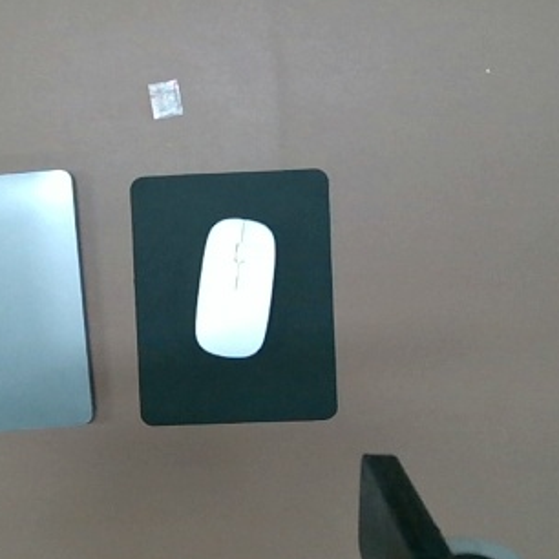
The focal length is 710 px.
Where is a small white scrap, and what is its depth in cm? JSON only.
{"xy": [165, 94], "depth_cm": 58.5}
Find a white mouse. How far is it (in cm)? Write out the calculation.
Position in the image: (234, 300)
Endpoints: (228, 357), (242, 219)
Size in the image = √((242 - 228)² + (357 - 219)²) = 139 px
Real size ≈ 11.3 cm
Distance = focal length × real size / size in the image = 710 × 11.3 / 139 = 57.7 cm
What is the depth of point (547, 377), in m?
0.578
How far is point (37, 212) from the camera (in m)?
0.578
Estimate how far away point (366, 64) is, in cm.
58.0
